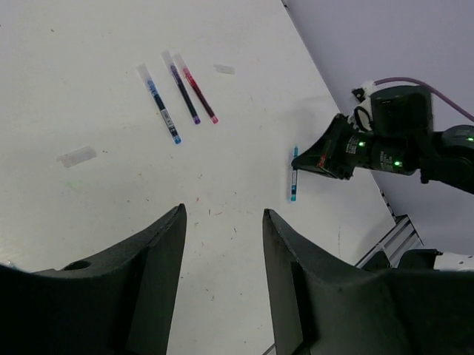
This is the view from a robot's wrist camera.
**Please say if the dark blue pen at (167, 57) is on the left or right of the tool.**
Left.

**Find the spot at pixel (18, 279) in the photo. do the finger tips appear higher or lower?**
Higher.

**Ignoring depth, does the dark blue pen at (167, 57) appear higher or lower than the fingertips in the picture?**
Higher.

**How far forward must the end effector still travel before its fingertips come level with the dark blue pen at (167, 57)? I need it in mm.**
408 mm.

